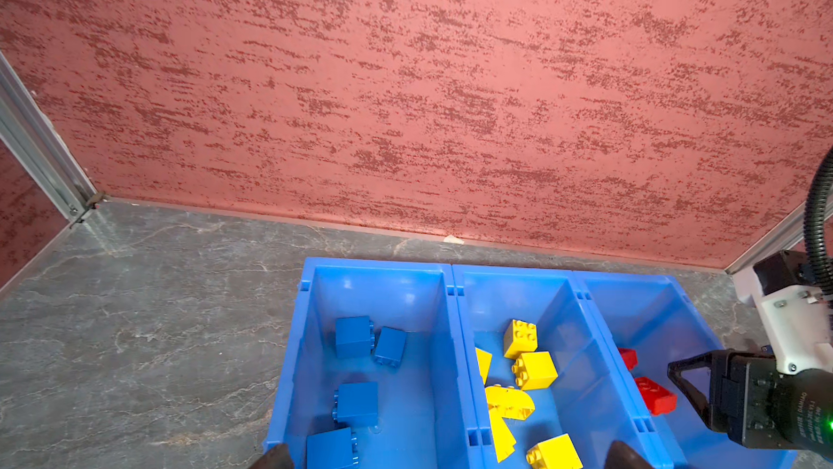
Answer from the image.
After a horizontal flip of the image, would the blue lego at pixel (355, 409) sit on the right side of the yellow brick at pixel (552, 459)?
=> yes
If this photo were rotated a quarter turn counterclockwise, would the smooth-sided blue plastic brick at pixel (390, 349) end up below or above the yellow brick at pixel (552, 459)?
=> below
